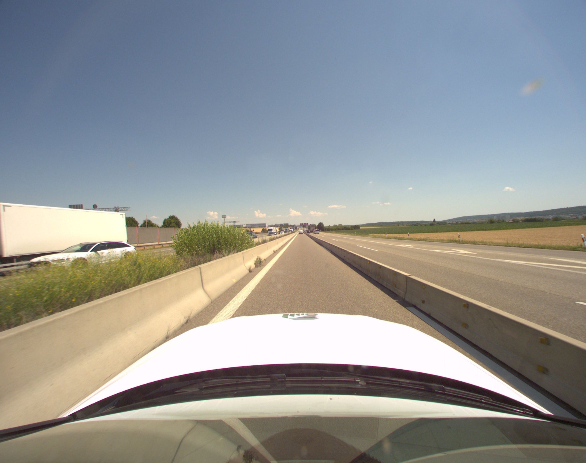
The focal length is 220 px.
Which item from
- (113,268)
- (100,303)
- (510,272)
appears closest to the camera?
(100,303)

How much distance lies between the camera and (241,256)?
26.4 ft

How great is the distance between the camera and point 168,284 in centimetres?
367

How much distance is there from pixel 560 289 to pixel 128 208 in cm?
4788

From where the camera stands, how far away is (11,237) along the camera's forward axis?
35.7 feet

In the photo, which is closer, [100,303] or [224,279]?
[100,303]

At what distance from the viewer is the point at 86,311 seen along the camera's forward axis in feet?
7.40

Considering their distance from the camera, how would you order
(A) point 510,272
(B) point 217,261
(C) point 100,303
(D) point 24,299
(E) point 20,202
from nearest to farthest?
(C) point 100,303, (D) point 24,299, (B) point 217,261, (A) point 510,272, (E) point 20,202

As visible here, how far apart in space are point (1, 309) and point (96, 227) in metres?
16.5

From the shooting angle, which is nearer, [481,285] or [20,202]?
[481,285]

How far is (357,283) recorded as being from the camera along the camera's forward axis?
6327mm

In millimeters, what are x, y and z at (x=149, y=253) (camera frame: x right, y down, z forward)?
(-3352, 517, 4990)

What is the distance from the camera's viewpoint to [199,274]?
468 centimetres

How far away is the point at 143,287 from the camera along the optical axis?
3.08 meters

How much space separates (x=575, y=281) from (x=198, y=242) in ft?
39.7

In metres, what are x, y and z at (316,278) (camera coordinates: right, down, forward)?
(0.63, 1.54, 7.08)

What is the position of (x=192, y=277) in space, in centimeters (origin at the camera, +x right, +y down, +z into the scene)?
(-209, 93, 436)

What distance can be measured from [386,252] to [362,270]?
833 cm

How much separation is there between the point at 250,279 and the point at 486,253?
1491cm

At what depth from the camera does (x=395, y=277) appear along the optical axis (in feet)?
17.4

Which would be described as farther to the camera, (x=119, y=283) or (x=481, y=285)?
(x=481, y=285)

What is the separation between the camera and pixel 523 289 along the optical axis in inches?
217

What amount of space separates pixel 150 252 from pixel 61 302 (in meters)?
2.69
